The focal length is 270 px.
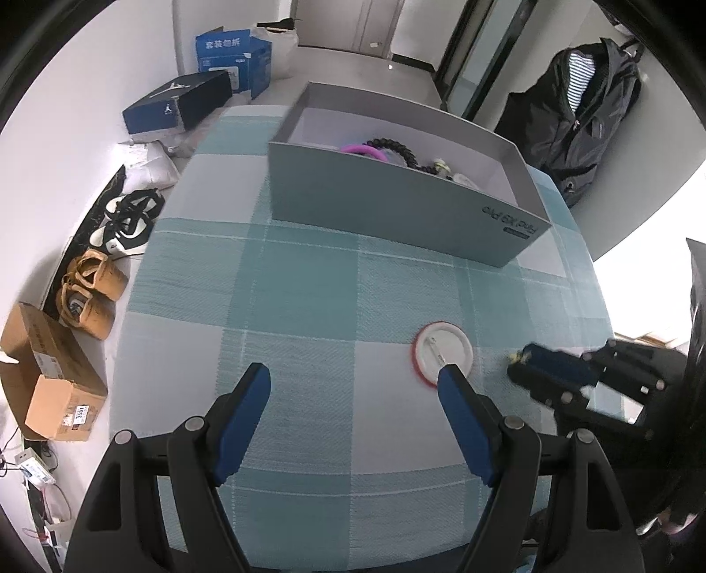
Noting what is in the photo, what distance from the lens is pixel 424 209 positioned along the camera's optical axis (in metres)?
0.150

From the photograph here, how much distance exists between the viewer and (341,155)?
121 mm

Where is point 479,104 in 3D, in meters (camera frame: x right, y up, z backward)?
(0.449, 0.695, -0.696)

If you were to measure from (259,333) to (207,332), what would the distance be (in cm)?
3.0

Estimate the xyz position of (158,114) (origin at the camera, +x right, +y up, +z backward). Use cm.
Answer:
(-58.2, 55.8, -50.8)

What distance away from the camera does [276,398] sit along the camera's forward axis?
0.129 meters

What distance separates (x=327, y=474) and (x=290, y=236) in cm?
14.2

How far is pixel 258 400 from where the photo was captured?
96mm

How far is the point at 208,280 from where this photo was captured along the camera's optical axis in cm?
14.5

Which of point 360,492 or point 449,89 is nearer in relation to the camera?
point 360,492

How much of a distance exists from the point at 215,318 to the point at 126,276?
25.80 inches

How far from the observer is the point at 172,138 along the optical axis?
2.005 feet

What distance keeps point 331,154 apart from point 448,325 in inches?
4.72

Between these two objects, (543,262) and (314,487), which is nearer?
(314,487)

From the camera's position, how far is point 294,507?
0.107 metres

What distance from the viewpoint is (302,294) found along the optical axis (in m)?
0.155

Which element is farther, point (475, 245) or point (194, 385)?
point (475, 245)
